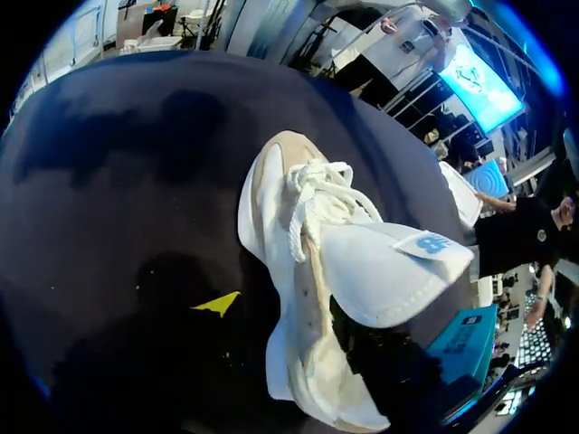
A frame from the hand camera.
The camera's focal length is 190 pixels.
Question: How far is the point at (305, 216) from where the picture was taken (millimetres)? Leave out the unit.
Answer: 95

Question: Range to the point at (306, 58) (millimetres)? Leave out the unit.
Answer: 1994

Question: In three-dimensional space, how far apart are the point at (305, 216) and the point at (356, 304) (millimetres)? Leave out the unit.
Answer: 49

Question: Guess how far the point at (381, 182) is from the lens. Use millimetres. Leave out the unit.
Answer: 320

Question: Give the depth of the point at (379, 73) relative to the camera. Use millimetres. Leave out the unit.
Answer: 885

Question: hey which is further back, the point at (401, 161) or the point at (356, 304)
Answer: point at (401, 161)

